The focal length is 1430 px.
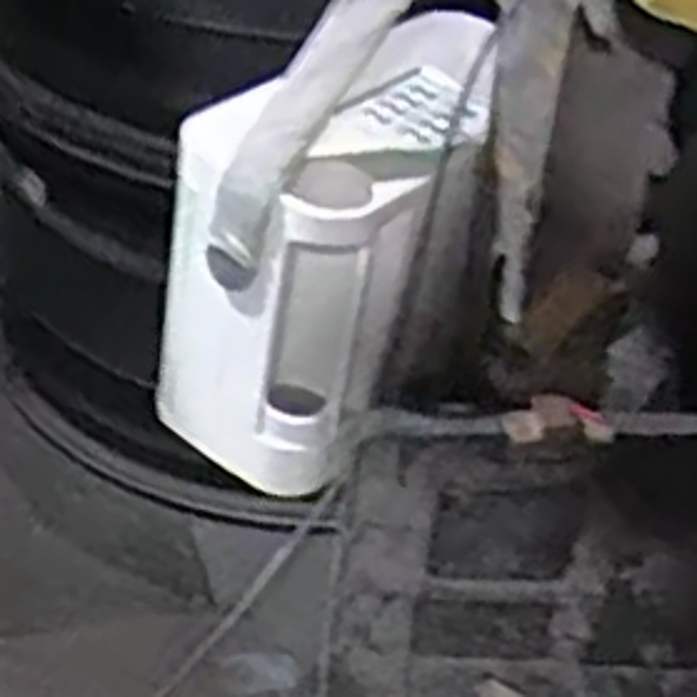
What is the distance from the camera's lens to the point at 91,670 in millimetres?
913

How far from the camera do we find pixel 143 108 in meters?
0.813

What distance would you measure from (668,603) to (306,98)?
1.011 feet

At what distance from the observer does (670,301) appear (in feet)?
4.795

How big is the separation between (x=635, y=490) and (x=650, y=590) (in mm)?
73

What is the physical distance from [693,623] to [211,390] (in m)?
0.266

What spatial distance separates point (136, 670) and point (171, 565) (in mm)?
90

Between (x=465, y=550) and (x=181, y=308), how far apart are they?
6.83 inches

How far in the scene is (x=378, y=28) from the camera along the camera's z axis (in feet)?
1.855

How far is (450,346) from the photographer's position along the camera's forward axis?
2.054 feet

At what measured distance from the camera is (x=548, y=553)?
67.3 cm

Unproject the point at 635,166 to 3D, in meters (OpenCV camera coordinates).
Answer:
(0.112, -0.071, 0.586)

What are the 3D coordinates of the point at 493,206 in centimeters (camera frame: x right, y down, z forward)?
(5.9, -5.8, 60.4)

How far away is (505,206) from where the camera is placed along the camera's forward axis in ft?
1.965

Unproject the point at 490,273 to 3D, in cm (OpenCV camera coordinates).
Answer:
(5.9, -3.1, 61.3)

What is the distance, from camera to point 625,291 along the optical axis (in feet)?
2.056

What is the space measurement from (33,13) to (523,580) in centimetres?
43.5

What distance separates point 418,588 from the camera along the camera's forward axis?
0.685 m
